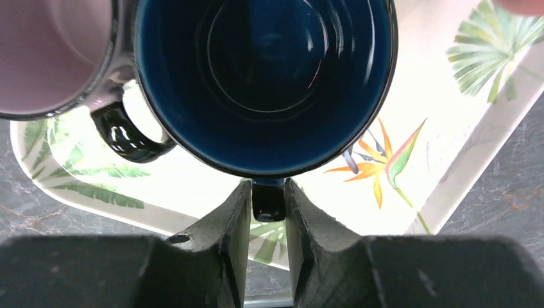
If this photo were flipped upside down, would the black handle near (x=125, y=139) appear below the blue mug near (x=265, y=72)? no
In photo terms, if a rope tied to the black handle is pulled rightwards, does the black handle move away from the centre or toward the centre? toward the centre
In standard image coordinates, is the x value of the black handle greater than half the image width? no
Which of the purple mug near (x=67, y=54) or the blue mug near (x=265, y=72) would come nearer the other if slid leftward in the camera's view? the blue mug
